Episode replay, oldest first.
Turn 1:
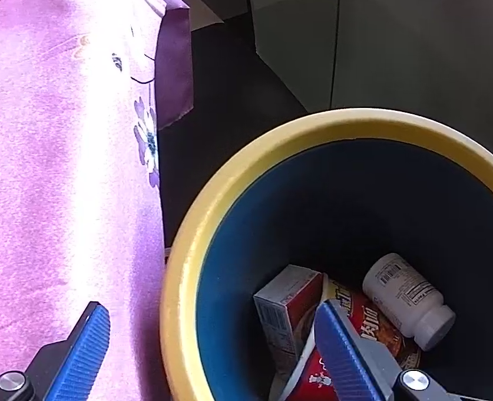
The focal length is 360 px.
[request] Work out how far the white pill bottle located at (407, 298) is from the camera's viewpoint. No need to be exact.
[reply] 27 centimetres
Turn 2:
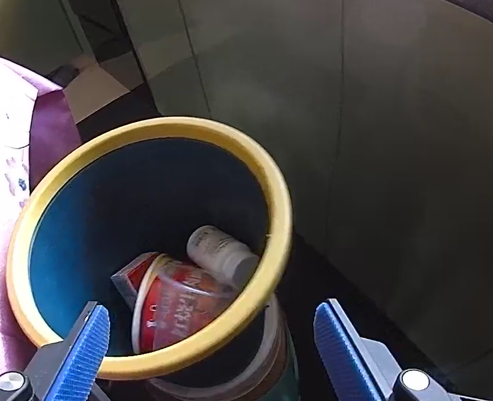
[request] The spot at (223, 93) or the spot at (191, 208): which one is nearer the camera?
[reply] The spot at (191, 208)
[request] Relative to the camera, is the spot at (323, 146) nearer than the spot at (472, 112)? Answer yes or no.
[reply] No
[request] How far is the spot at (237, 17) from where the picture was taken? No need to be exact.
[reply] 55 centimetres
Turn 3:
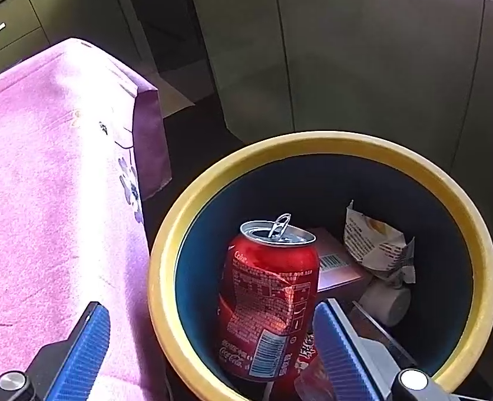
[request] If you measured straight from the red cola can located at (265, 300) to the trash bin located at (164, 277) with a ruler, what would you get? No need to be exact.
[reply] 7 centimetres
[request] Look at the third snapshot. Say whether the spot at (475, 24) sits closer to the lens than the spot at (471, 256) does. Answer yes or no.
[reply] No
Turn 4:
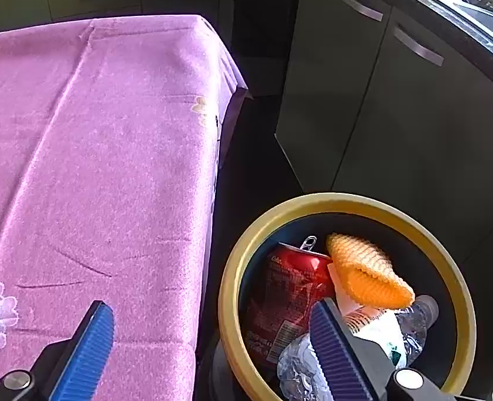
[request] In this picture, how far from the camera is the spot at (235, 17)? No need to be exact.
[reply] 151 centimetres
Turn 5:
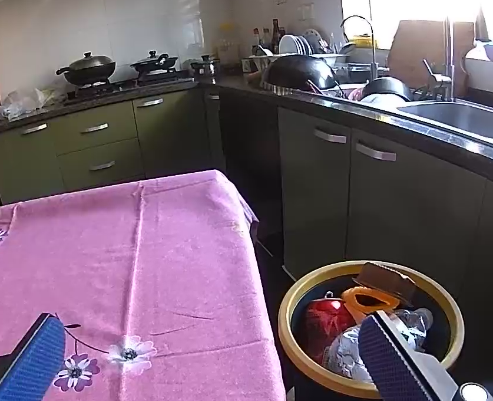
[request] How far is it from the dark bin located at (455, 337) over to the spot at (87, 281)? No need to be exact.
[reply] 46 centimetres
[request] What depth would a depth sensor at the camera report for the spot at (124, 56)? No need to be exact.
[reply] 222 centimetres
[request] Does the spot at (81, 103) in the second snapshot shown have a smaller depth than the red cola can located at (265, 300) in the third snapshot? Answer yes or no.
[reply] No
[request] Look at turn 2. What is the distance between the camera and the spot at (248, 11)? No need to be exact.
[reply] 52 centimetres
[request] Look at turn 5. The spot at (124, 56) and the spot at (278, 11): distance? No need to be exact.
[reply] 105 centimetres
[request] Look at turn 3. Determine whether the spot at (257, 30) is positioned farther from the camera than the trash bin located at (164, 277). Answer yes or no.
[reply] Yes
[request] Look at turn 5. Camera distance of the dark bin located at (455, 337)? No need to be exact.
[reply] 35 centimetres
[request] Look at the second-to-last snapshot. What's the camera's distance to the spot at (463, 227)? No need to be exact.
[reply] 53 centimetres
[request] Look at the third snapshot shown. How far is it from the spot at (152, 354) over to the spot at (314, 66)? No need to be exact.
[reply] 61 centimetres
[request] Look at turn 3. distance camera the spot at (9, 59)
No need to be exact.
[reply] 140 centimetres
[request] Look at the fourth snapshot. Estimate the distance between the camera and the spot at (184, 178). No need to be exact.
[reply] 28 centimetres
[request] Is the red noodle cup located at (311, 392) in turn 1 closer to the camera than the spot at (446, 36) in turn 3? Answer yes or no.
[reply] Yes
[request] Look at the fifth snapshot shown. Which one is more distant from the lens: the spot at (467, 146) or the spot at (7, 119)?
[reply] The spot at (7, 119)
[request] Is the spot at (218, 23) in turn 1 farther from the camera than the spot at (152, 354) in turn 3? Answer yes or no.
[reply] Yes
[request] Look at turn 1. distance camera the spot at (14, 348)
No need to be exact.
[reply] 11 centimetres
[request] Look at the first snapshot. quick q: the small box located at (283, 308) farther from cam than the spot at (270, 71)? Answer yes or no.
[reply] No
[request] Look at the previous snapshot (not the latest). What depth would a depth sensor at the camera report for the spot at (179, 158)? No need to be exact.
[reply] 29 centimetres
